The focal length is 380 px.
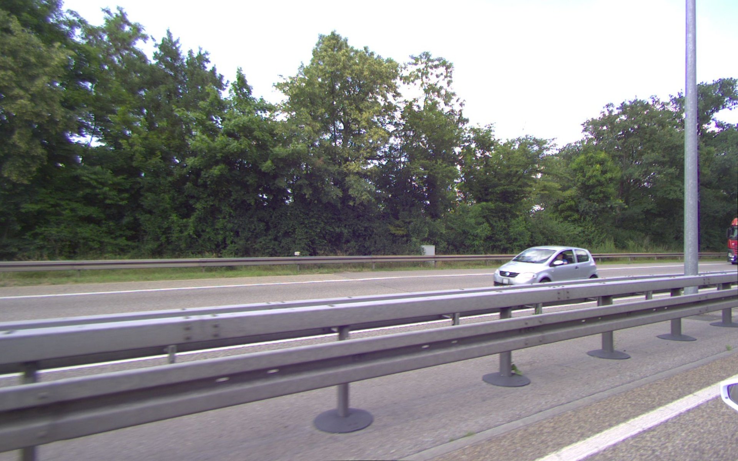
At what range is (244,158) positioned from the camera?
1829 centimetres

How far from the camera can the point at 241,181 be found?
18.1 m

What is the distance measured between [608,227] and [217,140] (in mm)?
34707

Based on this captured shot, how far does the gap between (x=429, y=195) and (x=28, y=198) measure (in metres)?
20.4

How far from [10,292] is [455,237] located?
72.3 ft

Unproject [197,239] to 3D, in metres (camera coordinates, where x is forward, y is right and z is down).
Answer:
(18.05, -8.29, 0.28)

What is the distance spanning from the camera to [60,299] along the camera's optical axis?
10.0 metres

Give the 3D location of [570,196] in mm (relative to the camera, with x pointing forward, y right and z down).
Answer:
(34164, 17972, -3236)

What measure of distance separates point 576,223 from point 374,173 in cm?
2237

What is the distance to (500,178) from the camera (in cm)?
3022

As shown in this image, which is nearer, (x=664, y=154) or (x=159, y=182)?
(x=159, y=182)

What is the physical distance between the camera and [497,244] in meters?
28.2

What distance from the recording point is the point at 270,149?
17.3m

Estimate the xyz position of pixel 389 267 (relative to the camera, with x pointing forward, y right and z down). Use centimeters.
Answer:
(1975, 91, 174)

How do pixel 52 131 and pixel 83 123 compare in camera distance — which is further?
pixel 83 123

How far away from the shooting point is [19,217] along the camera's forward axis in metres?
14.8

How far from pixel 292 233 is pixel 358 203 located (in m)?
4.20

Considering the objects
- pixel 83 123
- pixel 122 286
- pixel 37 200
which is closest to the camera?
pixel 122 286

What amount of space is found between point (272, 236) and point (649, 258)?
105 feet

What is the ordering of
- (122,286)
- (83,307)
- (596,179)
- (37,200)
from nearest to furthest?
1. (83,307)
2. (122,286)
3. (37,200)
4. (596,179)

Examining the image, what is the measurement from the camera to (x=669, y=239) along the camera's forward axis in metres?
40.9

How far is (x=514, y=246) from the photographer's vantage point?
28.8 metres

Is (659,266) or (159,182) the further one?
(659,266)
